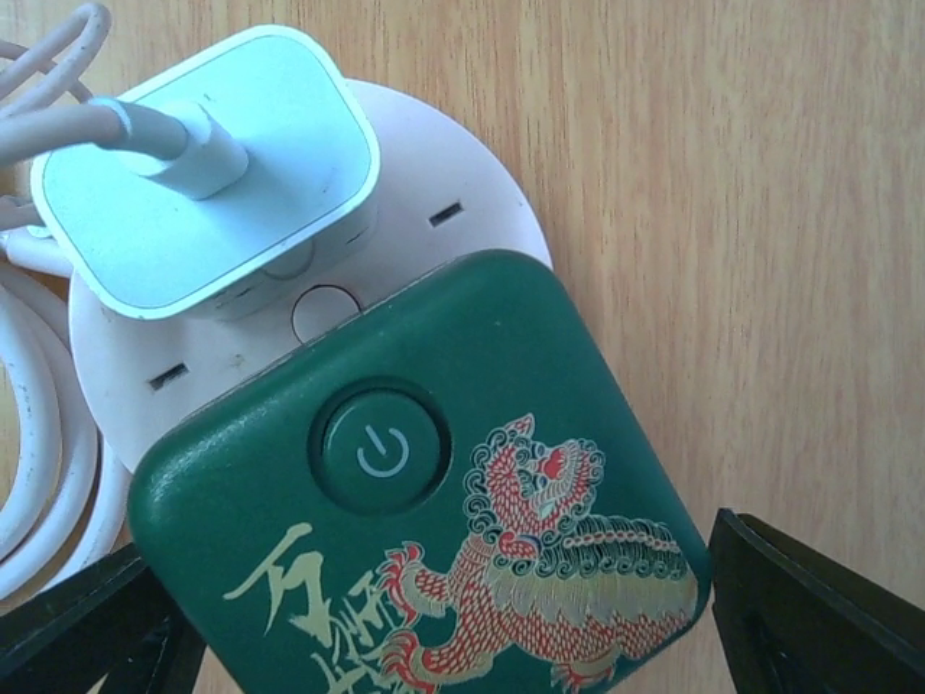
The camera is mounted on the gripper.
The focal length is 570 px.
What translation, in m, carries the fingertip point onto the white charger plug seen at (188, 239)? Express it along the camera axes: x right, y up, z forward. (-0.036, 0.048, -0.021)
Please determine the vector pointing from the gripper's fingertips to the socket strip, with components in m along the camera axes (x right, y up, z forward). (-0.002, 0.064, 0.026)
